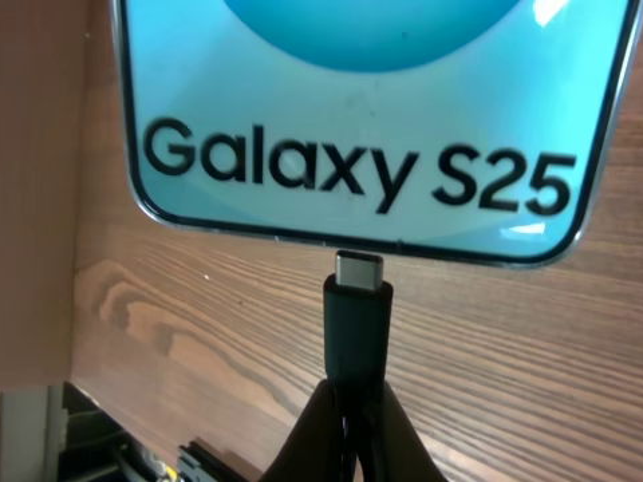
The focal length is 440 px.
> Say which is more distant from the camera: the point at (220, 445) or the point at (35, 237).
point at (35, 237)
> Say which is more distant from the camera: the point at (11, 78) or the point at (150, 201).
point at (11, 78)
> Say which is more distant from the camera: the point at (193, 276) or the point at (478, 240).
point at (193, 276)
